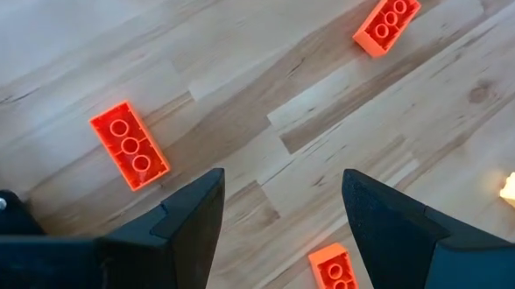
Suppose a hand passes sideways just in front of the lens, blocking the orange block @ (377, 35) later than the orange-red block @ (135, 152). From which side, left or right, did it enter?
Left.

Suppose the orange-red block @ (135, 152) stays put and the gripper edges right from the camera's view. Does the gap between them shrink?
No.

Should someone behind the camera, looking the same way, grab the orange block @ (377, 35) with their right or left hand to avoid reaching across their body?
Right.

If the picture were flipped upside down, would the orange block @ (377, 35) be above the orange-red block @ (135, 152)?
No.

